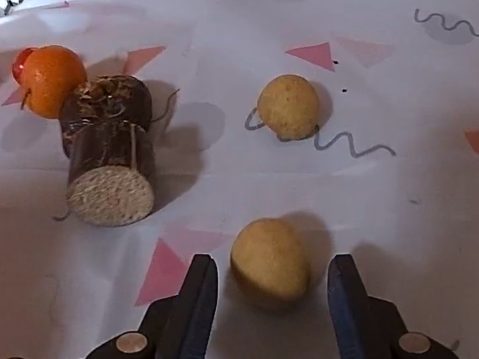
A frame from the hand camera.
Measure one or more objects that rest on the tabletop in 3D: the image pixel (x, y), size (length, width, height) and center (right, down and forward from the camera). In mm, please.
- brown cut vegetable: [111, 175], [34, 28, 31], [-49, -1, 155] mm

